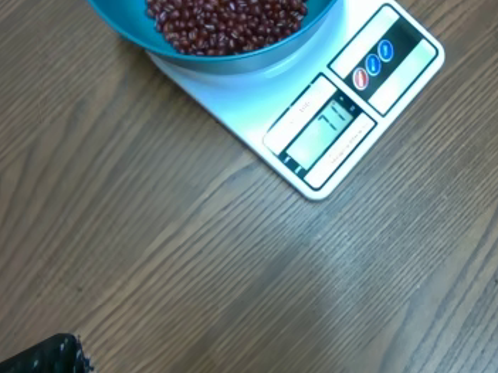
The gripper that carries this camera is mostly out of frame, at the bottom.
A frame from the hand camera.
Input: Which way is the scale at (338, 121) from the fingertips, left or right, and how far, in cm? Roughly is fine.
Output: Maybe 2 centimetres right.
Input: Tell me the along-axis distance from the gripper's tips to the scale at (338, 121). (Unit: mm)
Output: Something like 251 millimetres.
